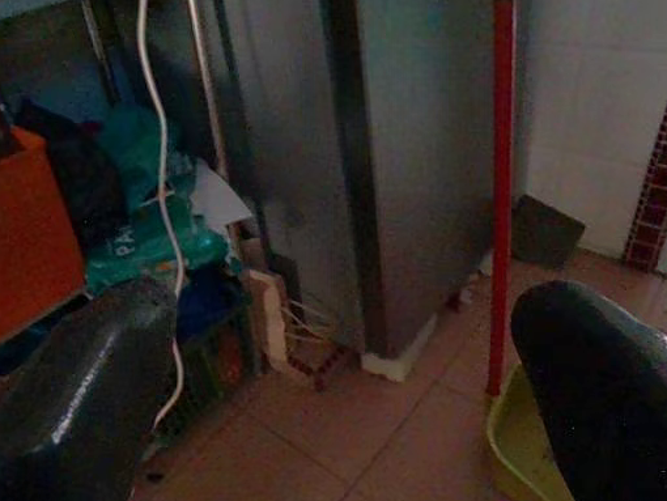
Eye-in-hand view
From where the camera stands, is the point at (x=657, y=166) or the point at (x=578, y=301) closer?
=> the point at (x=578, y=301)
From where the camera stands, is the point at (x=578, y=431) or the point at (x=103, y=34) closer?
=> the point at (x=578, y=431)
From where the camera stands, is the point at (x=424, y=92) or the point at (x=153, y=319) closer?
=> the point at (x=153, y=319)
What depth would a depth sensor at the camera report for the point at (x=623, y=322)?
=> 8.1 centimeters
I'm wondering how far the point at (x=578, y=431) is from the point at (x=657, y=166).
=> 131.6 centimeters
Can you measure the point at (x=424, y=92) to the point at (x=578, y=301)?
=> 84.4 centimeters
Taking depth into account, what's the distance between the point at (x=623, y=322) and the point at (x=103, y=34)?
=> 111.2 centimeters
